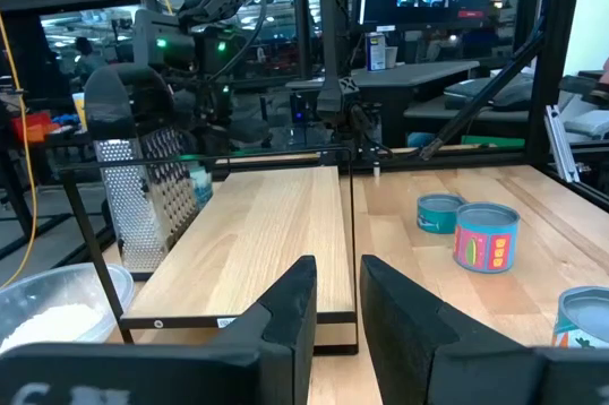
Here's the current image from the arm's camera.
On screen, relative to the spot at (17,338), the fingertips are higher.
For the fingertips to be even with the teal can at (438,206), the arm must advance 0.375 m.
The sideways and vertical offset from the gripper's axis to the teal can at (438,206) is 0.175 m right and 0.117 m down.
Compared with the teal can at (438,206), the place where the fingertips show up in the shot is lower.
